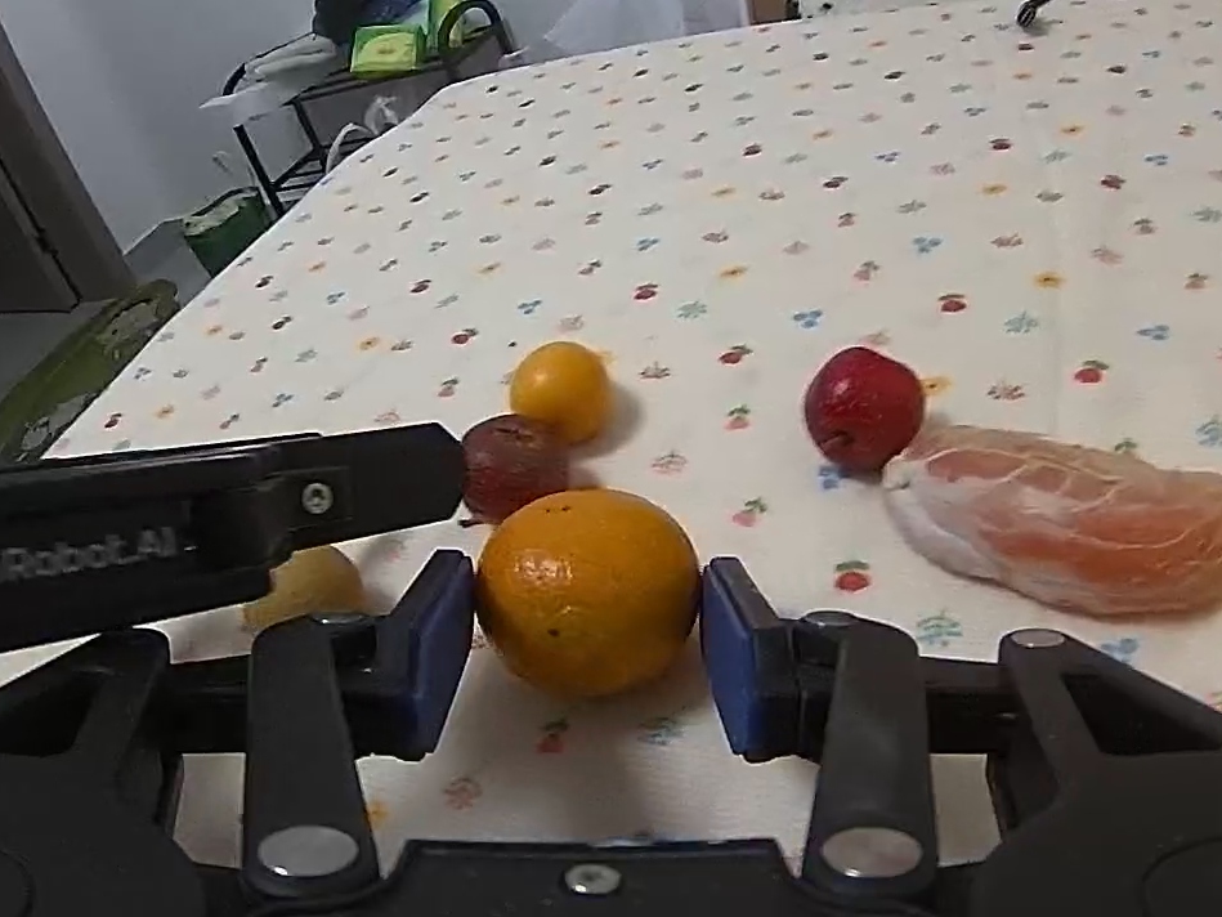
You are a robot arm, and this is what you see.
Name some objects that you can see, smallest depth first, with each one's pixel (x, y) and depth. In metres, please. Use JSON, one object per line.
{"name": "pale yellow fruit", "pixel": [317, 580], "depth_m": 0.191}
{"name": "white plastic bag", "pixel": [273, 77], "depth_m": 1.857}

